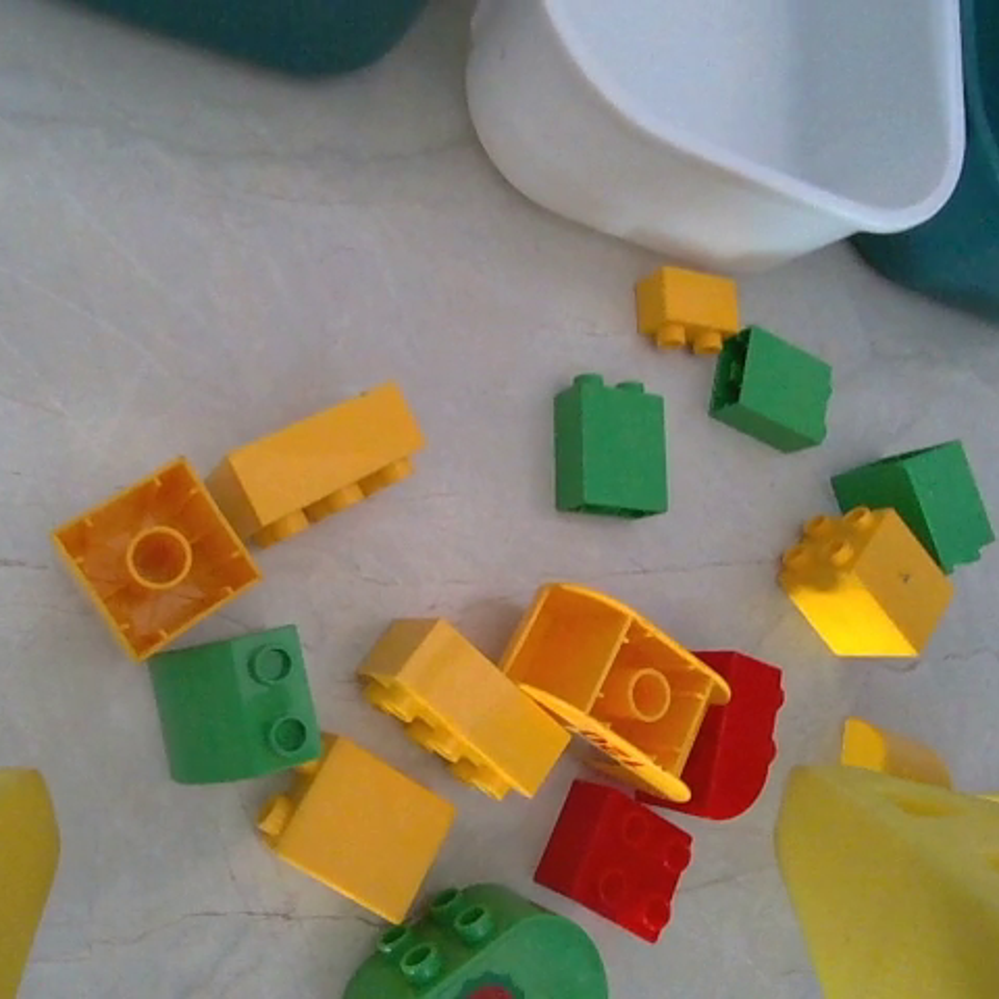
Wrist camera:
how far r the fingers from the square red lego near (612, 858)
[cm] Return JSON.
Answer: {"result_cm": 15.2}
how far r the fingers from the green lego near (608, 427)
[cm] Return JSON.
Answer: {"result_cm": 17.9}
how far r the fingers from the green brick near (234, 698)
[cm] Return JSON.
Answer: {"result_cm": 9.8}
